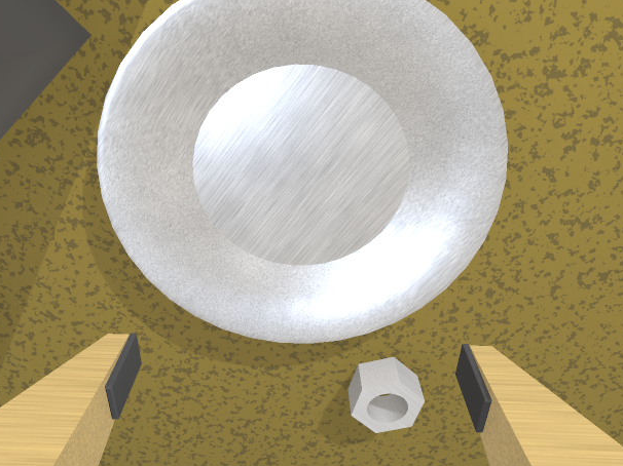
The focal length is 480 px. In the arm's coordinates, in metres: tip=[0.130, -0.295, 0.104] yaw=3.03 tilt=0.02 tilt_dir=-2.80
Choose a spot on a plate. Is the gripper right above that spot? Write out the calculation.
Plate: at (302, 152)
Where the gripper would land: (297, 157)
Gap right in the picture ≈ 0.002 m
Gap up in the picture ≈ 0.002 m
Picture right, in the arm's axes = (cos(yaw), sin(yaw)) = (cos(3.03), sin(3.03)) = (-0.994, 0.111)
Picture up, in the arm's axes = (-sin(yaw), cos(yaw)) = (-0.111, -0.994)
Move = gap right * picture right + gap up * picture up = 0.002 * (-0.994, 0.111) + 0.002 * (-0.111, -0.994) = (-0.002, -0.002) m
Target = tip + move = (0.130, -0.295) + (-0.002, -0.002) = (0.128, -0.297) m
Distance to move = sqrt((-0.002)^2 + (-0.002)^2) = 0.003 m
Lined up (within 0.02 m)? 0.003 < 0.02, so yes
